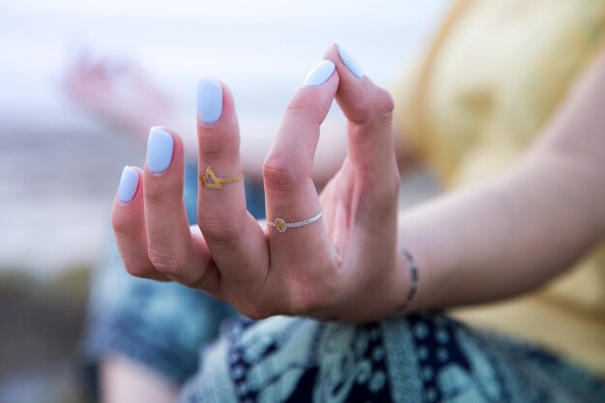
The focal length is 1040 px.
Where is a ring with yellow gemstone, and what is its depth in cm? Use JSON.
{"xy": [286, 225], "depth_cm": 32.9}
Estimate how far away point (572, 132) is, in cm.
44.8
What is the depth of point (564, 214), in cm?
43.6
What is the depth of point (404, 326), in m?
0.387
